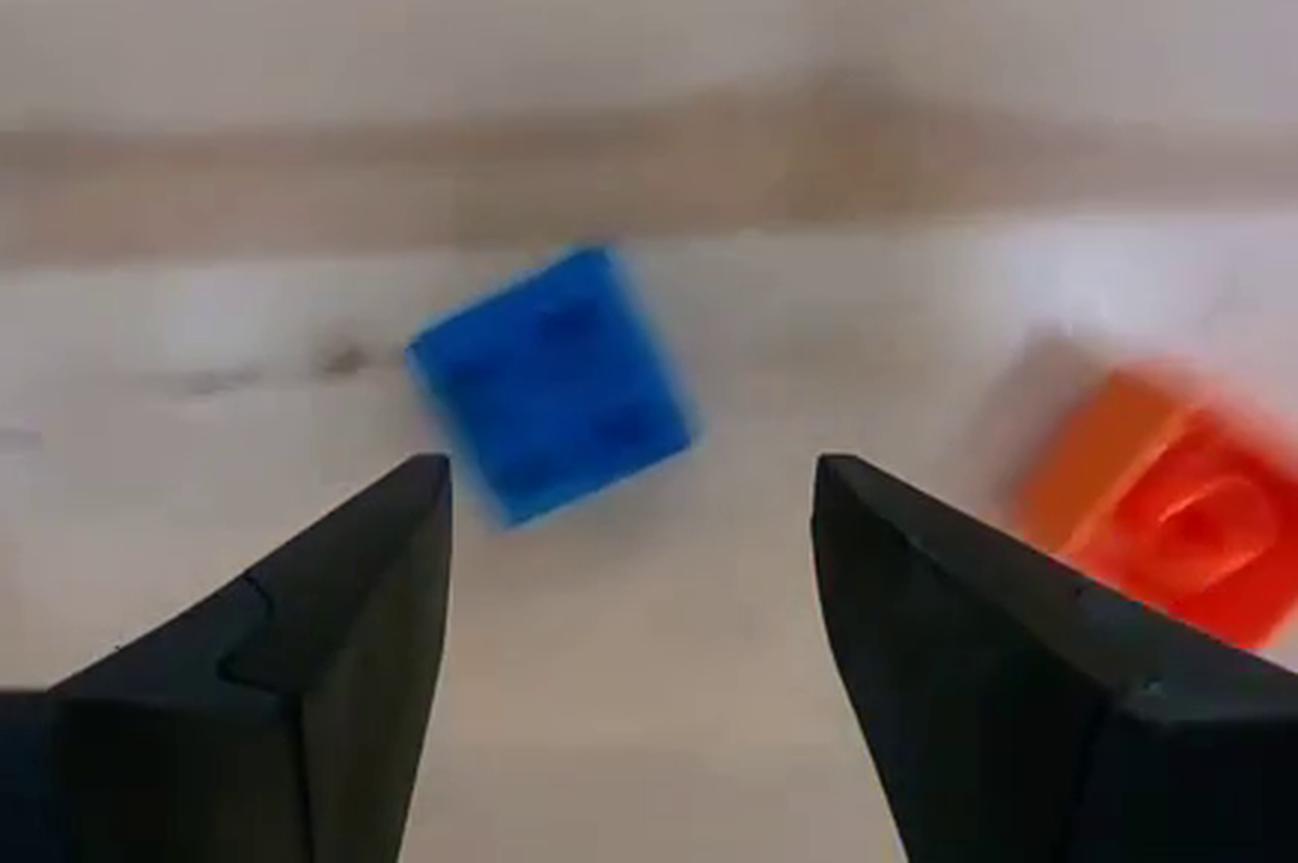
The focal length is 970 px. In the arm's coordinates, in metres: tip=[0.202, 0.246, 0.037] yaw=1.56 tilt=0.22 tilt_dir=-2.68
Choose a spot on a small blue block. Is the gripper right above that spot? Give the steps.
Small blue block: at (537, 367)
Where the gripper would land: (646, 434)
Error right in the image ≈ -0.016 m
Error up in the image ≈ 0.010 m
Image right, in the arm's axes = (cos(yaw), sin(yaw)) = (cos(1.56), sin(1.56)) = (0.011, 1.000)
Image up, in the arm's axes = (-sin(yaw), cos(yaw)) = (-1.000, 0.011)
Move = error right · image right + error up · image up = -0.016 · (0.011, 1.000) + 0.010 · (-1.000, 0.011) = (-0.010, -0.016) m
Target = tip + move = (0.202, 0.246) + (-0.010, -0.016) = (0.192, 0.230) m
Length of the move = √((-0.010)² + (-0.016)²) = 0.019 m
Lined up (within 0.02 m)? 0.019 < 0.02, so yes
